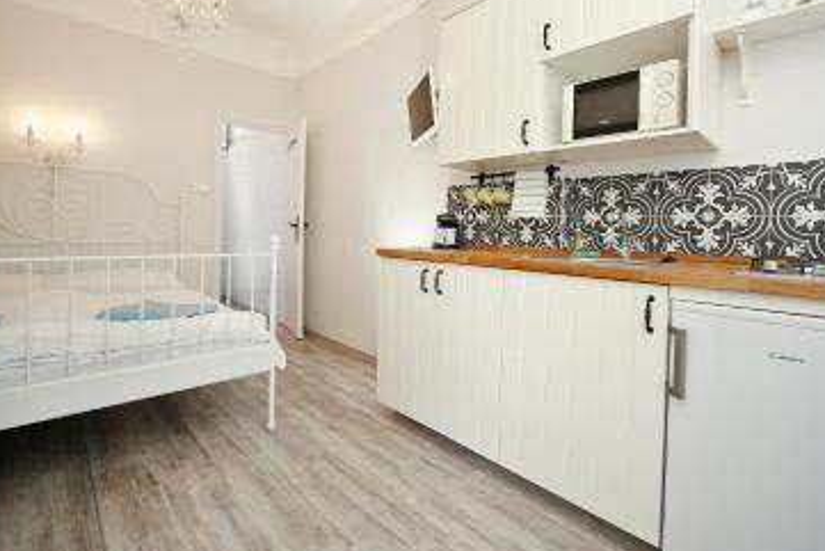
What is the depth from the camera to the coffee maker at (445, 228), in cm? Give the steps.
Edge pixels: (447, 212), (447, 248)
Real size across the line of sight ≈ 22.8 cm
Size in the image = 248 − 212 = 36 px
Focal length ≈ 390 px
Depth = focal length × real size ÷ size in the image = 390 × 22.8 ÷ 36 = 247.0 cm
